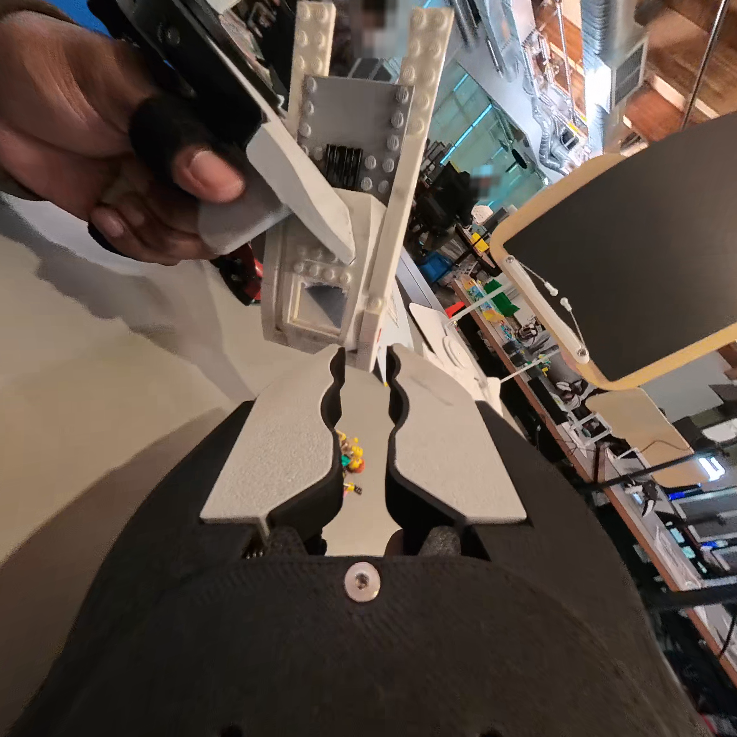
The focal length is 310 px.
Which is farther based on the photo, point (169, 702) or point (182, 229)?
point (182, 229)

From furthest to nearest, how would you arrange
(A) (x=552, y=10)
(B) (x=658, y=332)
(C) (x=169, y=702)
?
1. (A) (x=552, y=10)
2. (B) (x=658, y=332)
3. (C) (x=169, y=702)

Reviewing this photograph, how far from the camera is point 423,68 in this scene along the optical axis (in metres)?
0.12

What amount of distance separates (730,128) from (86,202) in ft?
2.73

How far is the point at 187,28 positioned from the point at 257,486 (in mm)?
147

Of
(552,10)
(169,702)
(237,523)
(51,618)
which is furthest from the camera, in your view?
(552,10)

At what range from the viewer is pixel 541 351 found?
84.99 inches

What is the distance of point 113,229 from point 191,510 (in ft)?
0.55

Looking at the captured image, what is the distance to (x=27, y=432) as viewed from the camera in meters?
0.13

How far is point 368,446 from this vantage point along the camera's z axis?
270mm

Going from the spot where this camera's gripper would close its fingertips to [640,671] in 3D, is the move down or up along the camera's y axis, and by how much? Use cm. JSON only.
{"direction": "down", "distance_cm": 5.1}

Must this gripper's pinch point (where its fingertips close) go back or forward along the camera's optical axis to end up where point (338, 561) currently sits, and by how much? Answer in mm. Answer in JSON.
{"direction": "back", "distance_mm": 92}

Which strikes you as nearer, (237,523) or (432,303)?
(237,523)

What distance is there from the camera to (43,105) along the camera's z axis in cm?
12.1

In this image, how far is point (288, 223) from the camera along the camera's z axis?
14.4 centimetres

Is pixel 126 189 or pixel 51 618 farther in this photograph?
pixel 126 189

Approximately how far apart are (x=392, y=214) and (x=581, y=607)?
0.446 feet

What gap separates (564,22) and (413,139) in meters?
6.38

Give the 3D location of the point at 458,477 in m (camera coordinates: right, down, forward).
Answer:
(0.021, 0.025, 0.072)

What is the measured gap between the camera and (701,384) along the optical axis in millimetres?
4545

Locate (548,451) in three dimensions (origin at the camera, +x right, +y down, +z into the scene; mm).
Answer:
(916, 424, 1571)

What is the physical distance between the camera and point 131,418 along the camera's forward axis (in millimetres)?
158

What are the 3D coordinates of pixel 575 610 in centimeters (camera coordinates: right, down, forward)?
(3.3, 3.9, 5.0)

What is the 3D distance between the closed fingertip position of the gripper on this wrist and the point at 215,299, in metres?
0.16

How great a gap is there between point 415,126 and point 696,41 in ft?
17.63

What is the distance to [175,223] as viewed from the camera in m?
0.16

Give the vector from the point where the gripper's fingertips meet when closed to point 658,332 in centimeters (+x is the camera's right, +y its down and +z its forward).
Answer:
(41.5, -4.3, 29.6)
